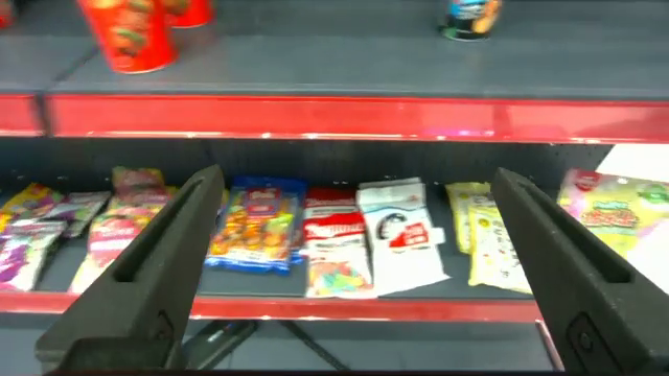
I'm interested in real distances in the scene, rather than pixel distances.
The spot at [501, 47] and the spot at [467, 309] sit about 0.448 m from each other.
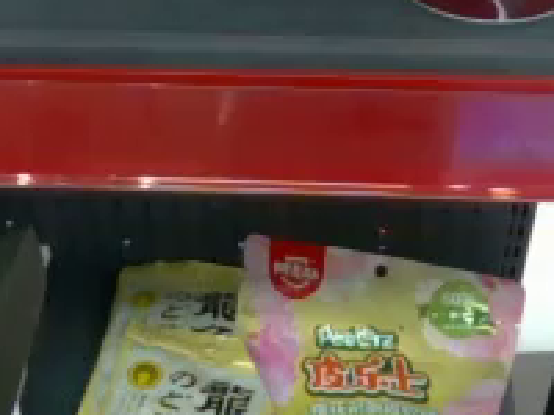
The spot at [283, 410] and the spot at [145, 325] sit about 0.181 m from each other.
